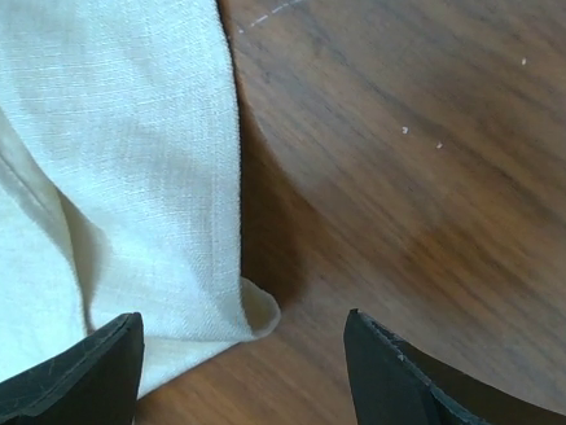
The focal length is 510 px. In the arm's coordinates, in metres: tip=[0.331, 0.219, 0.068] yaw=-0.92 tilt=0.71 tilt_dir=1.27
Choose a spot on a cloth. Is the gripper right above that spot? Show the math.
Cloth: at (31, 137)
Spot straight below the gripper: (309, 268)
Gap right in the image ≈ -0.108 m
Gap up in the image ≈ 0.047 m
Image right, in the arm's axes = (cos(yaw), sin(yaw)) = (cos(-0.92), sin(-0.92)) = (0.606, -0.796)
Image up, in the arm's axes = (-sin(yaw), cos(yaw)) = (0.796, 0.606)
Move = gap right · image right + gap up · image up = -0.108 · (0.606, -0.796) + 0.047 · (0.796, 0.606) = (-0.028, 0.114) m
Target = tip + move = (0.331, 0.219) + (-0.028, 0.114) = (0.303, 0.333) m
Distance to move = √((-0.028)² + 0.114²) = 0.117 m
Lined up (within 0.02 m)? 0.117 ≥ 0.02, so no
